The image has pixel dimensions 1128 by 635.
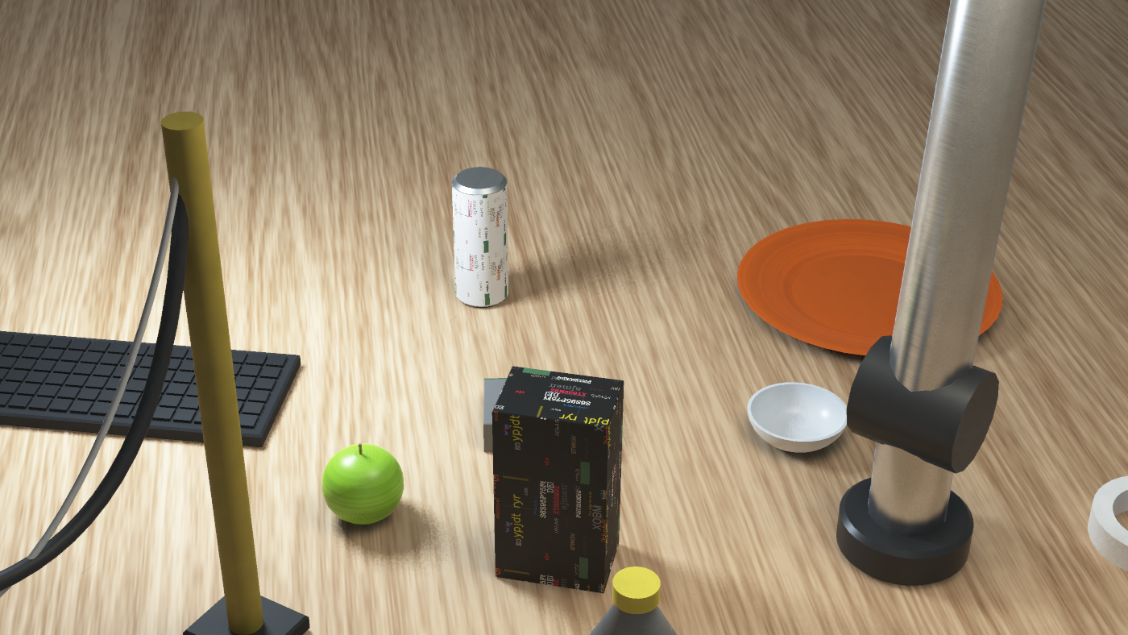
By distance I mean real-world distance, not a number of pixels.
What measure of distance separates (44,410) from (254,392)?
7.26 inches

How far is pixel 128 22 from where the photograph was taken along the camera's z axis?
229.1 cm

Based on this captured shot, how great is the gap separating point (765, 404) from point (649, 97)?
675mm

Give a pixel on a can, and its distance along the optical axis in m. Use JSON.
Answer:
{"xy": [480, 237], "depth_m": 1.644}

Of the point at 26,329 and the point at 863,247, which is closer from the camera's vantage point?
the point at 26,329

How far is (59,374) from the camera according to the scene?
156.2 centimetres

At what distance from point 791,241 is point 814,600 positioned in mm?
540

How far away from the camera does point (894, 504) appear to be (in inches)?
52.64

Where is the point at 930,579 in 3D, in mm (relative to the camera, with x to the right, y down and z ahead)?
(289, 207, 1345)

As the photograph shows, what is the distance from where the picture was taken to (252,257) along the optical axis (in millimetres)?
1773

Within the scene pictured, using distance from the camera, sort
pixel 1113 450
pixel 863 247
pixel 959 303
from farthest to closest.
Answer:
pixel 863 247 > pixel 1113 450 > pixel 959 303

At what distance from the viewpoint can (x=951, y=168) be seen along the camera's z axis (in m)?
1.195

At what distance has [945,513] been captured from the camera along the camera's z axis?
1.357m

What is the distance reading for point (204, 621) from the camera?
4.232 ft

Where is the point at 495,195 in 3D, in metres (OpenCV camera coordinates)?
(-0.066, -0.116, 1.625)

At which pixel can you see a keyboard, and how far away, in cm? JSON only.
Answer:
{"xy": [93, 371], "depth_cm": 157.2}

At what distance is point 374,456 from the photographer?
4.555 feet

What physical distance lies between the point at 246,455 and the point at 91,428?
0.144 meters

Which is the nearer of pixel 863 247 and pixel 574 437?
pixel 574 437
